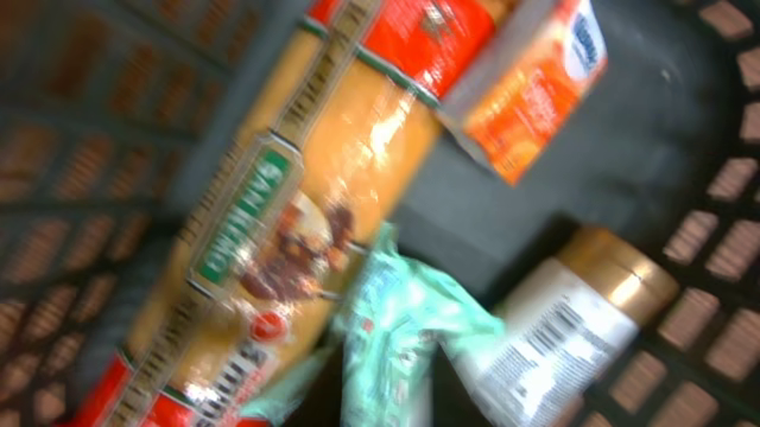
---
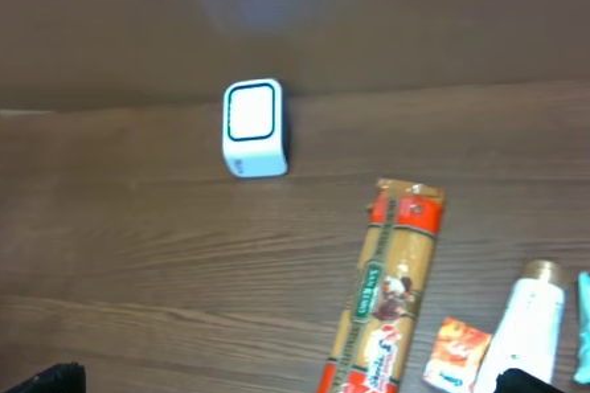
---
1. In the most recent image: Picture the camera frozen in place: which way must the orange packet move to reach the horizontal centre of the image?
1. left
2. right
1. left
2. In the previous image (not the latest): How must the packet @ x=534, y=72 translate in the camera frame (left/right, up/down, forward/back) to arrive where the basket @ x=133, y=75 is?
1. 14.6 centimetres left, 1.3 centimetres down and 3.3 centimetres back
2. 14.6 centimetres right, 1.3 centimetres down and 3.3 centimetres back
1. 14.6 centimetres left, 1.3 centimetres down and 3.3 centimetres back
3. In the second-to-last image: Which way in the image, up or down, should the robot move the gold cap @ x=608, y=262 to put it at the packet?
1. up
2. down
1. up
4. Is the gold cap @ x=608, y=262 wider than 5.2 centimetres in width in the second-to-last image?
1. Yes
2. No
2. No
